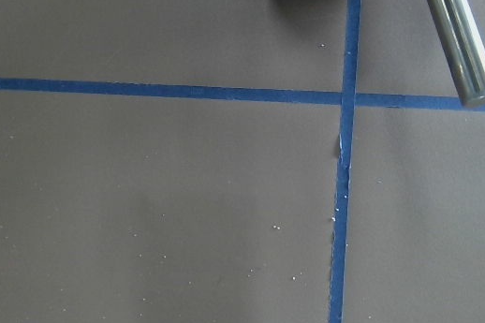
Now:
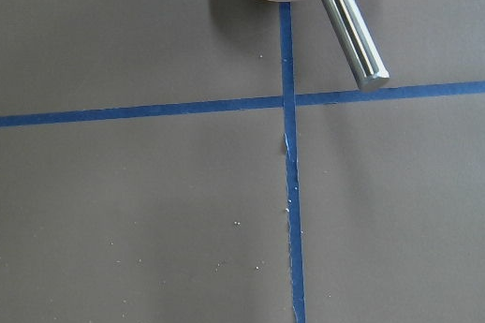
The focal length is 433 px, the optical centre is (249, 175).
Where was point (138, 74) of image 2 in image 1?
[180, 49]
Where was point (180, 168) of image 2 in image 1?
[218, 160]
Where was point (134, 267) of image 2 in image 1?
[157, 263]
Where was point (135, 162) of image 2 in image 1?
[168, 148]
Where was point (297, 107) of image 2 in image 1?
[356, 106]
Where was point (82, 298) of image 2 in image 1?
[97, 291]
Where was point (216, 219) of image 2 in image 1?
[254, 221]
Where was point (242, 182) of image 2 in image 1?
[286, 183]
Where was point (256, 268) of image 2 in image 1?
[292, 278]
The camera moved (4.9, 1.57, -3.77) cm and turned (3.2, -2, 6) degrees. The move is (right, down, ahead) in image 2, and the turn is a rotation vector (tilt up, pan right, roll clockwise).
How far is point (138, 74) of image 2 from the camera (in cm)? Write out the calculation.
Match in image 1: (180, 49)
Lens distortion: small
With the camera's turn undone = (180, 49) rotated by (-3.2, 2, -6) degrees = (185, 82)
Parallax in x = 185 - 138 = 47 px
Pixels from centre = 185 - 249 = -64 px
Depth = (focal length * move right - pixels from centre * move ahead) / parallax = (433 * 4.9 - (-64) * (-3.77)) / 47 = (2121.7 - 241.28) / 47 = 1880.42 / 47 = 40.0 cm
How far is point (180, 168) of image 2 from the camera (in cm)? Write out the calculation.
Match in image 1: (218, 160)
Lens distortion: small
With the camera's turn undone = (218, 160) rotated by (-3.2, 2, -6) degrees = (233, 187)
Parallax in x = 233 - 180 = 53 px
Pixels from centre = 233 - 249 = -16 px
Depth = (focal length * move right - pixels from centre * move ahead) / parallax = (433 * 4.9 - (-16) * (-3.77)) / 53 = (2121.7 - 60.32) / 53 = 2061.38 / 53 = 38.9 cm
